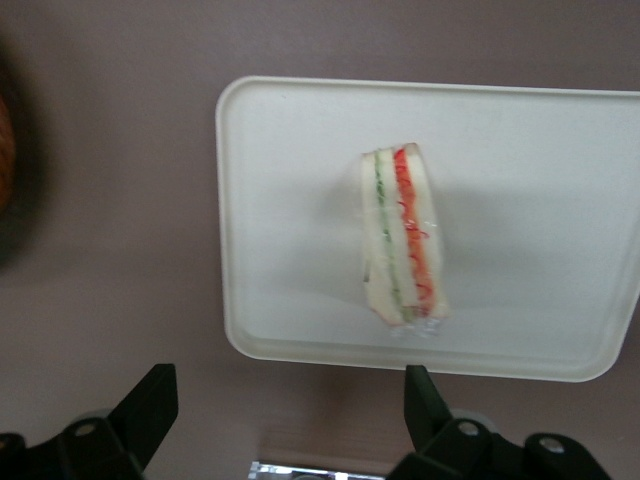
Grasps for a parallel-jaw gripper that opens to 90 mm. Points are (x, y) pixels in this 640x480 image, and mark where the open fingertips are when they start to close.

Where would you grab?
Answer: [[349, 267], [465, 259]]

